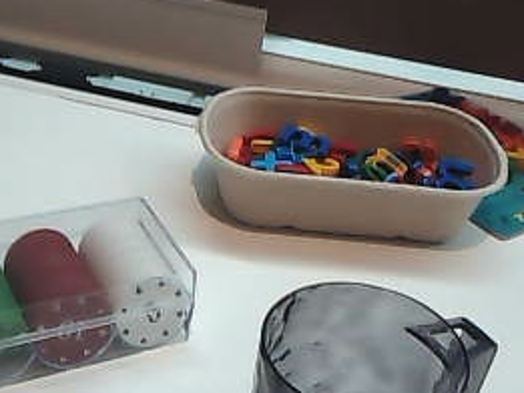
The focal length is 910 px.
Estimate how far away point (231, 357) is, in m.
0.462
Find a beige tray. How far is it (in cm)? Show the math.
Position in the image: (270, 199)
Edge pixels: (205, 151), (505, 179)
Apparent size = sqrt((505 - 205)^2 + (179 - 151)^2) = 301 px
Actual size ≈ 18.0 cm
Distance from the camera = focal length * actual size / apparent size = 910 * 18.0 / 301 = 54.4 cm
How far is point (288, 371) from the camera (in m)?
0.379
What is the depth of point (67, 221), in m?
0.481
